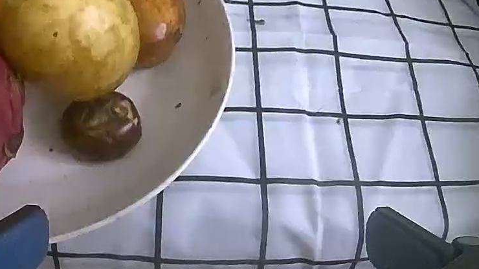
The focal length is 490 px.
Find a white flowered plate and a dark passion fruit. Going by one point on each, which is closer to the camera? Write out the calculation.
White flowered plate: pixel (195, 57), depth ≈ 23.7 cm
Dark passion fruit: pixel (102, 125), depth ≈ 20.2 cm
Comparison: 20.2 < 23.7
Closer: dark passion fruit
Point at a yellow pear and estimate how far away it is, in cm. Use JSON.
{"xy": [69, 25], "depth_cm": 16.8}
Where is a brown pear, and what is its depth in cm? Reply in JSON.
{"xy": [156, 11], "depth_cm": 22.3}
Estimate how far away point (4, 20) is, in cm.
17.0
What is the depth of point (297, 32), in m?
0.275
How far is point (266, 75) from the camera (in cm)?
25.6
